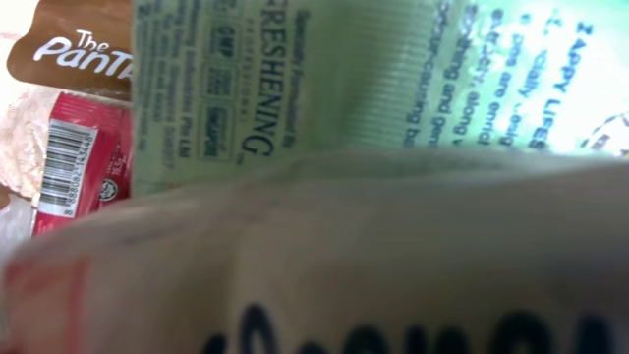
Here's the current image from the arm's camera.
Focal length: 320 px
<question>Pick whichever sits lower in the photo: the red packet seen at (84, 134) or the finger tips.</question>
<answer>the finger tips</answer>
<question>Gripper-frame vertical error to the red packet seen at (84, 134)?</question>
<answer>up by 3.6 cm</answer>
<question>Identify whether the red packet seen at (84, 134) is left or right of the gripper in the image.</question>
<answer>left</answer>
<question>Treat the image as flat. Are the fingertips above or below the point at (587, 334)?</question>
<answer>above</answer>
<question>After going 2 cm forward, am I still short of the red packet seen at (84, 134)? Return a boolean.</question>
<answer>true</answer>
